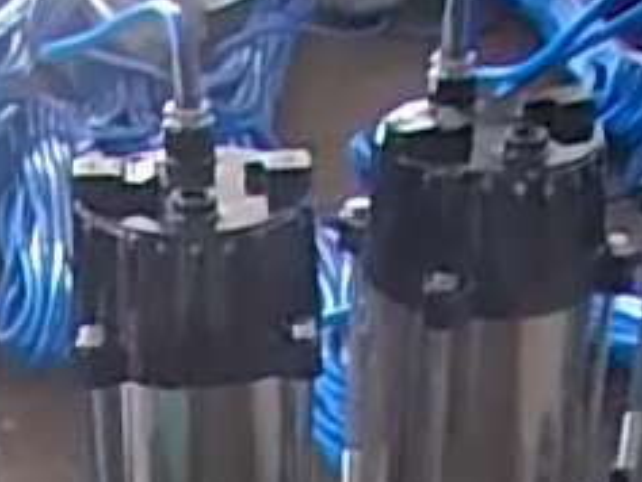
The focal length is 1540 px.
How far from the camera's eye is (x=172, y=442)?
1.827ft

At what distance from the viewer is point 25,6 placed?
1115mm

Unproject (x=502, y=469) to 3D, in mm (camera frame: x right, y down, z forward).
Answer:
(72, 92, 630)

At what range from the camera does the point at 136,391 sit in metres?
0.540

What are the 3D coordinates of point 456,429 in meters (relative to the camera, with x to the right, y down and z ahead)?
(0.053, 0.074, 0.614)

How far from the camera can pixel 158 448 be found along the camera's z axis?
0.558 metres

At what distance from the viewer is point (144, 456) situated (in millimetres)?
559

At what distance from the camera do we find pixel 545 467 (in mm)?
653

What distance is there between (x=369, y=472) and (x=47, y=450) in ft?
0.695

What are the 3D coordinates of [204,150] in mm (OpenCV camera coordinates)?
(-43, -34, 578)

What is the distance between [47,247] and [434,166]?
14.33 inches

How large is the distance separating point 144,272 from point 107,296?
18mm

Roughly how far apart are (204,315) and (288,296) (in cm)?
3.1

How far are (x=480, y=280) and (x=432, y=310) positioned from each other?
2.2 centimetres

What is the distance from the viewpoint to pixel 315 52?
1.228m

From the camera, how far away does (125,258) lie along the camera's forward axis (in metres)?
0.530

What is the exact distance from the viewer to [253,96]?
1.161m
